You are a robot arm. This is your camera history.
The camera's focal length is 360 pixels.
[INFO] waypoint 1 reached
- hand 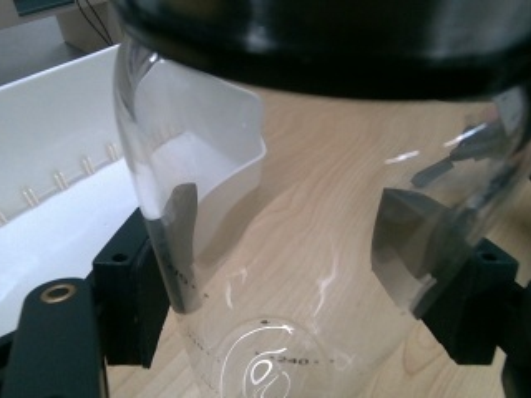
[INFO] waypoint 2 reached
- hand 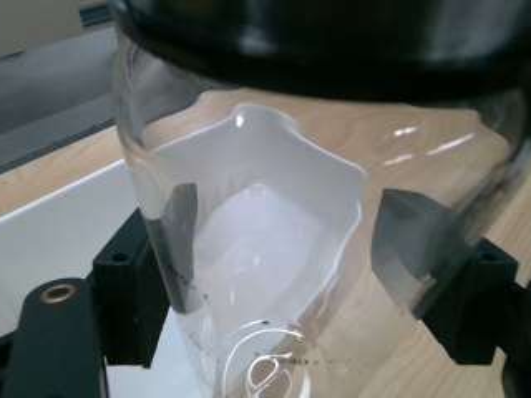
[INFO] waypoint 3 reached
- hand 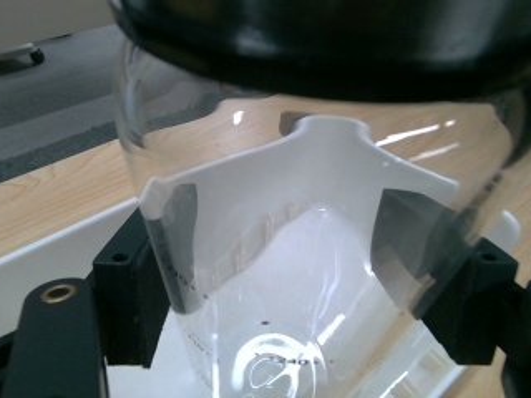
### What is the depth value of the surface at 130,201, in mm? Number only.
170

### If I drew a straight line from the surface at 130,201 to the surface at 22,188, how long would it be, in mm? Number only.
190

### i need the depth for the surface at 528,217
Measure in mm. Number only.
309

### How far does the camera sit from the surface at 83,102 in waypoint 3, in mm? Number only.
1441

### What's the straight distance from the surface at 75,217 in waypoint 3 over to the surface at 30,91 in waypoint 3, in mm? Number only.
1540

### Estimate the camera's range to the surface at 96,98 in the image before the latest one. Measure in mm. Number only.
1556

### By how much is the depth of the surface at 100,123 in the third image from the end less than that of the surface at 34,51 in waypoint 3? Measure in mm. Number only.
1327

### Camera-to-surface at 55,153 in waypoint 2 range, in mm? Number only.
374

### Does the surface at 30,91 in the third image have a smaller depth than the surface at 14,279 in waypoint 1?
no

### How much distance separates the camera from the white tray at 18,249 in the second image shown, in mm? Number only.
205

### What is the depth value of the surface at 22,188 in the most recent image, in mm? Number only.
294

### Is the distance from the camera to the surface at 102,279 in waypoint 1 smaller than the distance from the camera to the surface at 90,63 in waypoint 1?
yes

